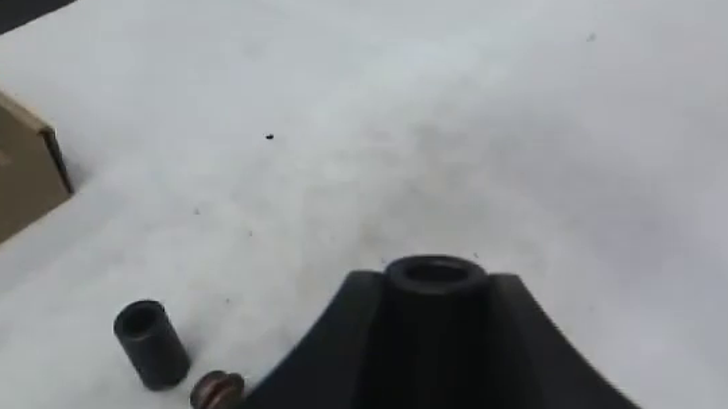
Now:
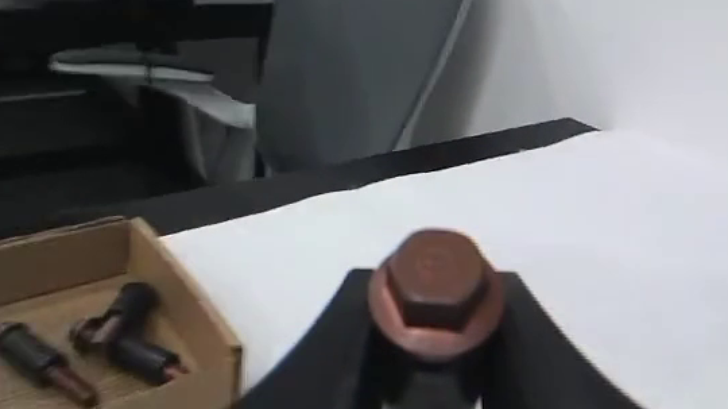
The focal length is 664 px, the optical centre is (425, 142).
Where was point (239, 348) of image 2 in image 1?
[46, 132]
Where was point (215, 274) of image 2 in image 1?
[25, 76]
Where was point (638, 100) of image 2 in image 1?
out of view
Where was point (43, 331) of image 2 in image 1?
out of view
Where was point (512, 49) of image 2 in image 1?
out of view
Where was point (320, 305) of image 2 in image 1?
[151, 79]
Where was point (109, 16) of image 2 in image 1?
out of view
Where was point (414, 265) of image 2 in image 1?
moved
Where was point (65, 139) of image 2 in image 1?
out of view
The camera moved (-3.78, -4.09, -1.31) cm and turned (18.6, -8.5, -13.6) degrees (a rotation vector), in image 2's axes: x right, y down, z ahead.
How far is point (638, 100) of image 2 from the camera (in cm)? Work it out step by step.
In image 1: out of view, so can't triangulate
Depth by eye ≈ 79.5 cm
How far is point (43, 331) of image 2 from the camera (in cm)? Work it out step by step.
In image 1: out of view, so can't triangulate
Depth by eye ≈ 37.6 cm
